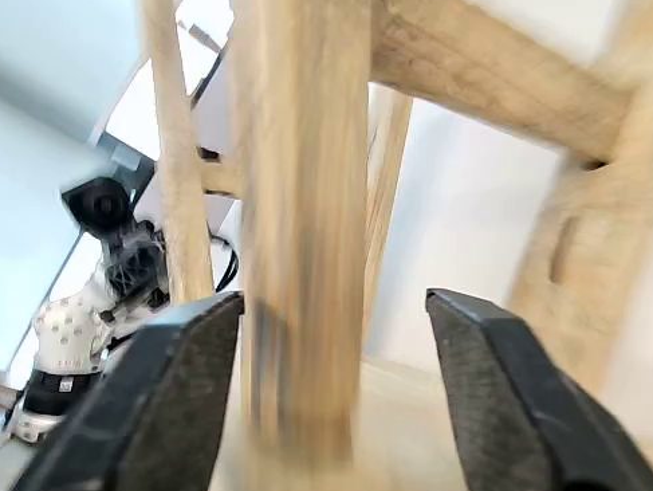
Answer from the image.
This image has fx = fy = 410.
- Estimate the camera's range to the spot at (181, 338). Report lengths in cm.
- It's about 6.9 cm away.
- Distance of the spot at (479, 333) from the lens? Report lengths in cm.
- Maybe 7.0 cm.
- Given the spot at (557, 378) and the spot at (102, 342), return the one closer to the camera.
- I'd say the spot at (557, 378).
- Estimate the real-world distance between the spot at (288, 311) and the spot at (102, 342). Report lengths in cm.
- Roughly 36.1 cm.
- need distance the spot at (181, 338) to the spot at (479, 333)
Report lengths in cm.
- ~5.2 cm
